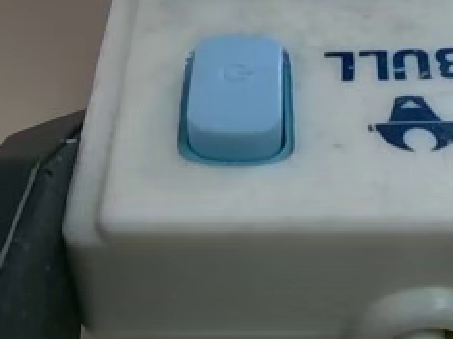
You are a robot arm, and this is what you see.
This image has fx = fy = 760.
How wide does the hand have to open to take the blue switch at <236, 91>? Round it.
1 centimetre

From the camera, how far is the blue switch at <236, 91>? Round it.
9 centimetres

